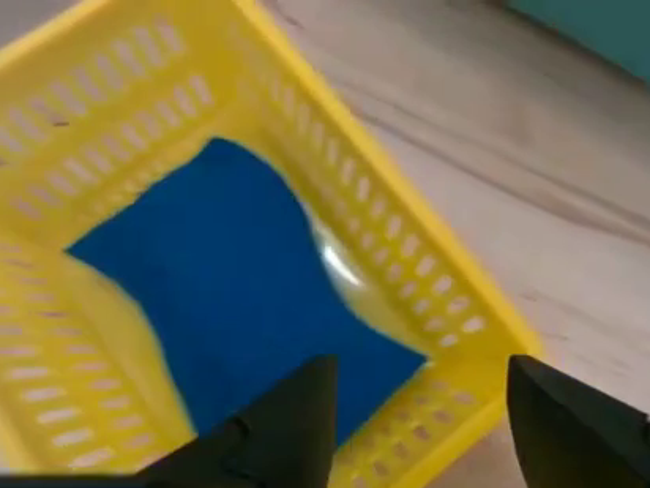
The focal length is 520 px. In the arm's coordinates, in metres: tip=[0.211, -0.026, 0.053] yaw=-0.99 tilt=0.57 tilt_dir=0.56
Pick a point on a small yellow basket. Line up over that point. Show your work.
Small yellow basket: pixel (407, 308)
Where the gripper would land: (406, 381)
Gap right in the image ≈ 0.001 m
Gap up in the image ≈ 0.023 m
Image right, in the arm's axes = (cos(yaw), sin(yaw)) = (cos(-0.99), sin(-0.99)) = (0.549, -0.836)
Image up, in the arm's axes = (-sin(yaw), cos(yaw)) = (0.836, 0.549)
Move = gap right × image right + gap up × image up = 0.001 × (0.549, -0.836) + 0.023 × (0.836, 0.549) = (0.020, 0.012) m
Target = tip + move = (0.211, -0.026) + (0.020, 0.012) = (0.231, -0.014) m
Distance to move = √(0.020² + 0.012²) = 0.023 m
Lined up before moving (within 0.02 m)? 0.023 ≥ 0.02, so no
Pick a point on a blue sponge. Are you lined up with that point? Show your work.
Blue sponge: pixel (226, 300)
Where the gripper would land: (406, 381)
Gap right in the image ≈ -0.060 m
Gap up in the image ≈ 0.026 m
Image right, in the arm's axes = (cos(yaw), sin(yaw)) = (cos(-0.99), sin(-0.99)) = (0.549, -0.836)
Image up, in the arm's axes = (-sin(yaw), cos(yaw)) = (0.836, 0.549)
Move = gap right × image right + gap up × image up = -0.060 × (0.549, -0.836) + 0.026 × (0.836, 0.549) = (-0.011, 0.064) m
Target = tip + move = (0.211, -0.026) + (-0.011, 0.064) = (0.200, 0.038) m
Distance to move = √((-0.011)² + 0.064²) = 0.065 m
Lined up (within 0.02 m)? 0.065 ≥ 0.02, so no
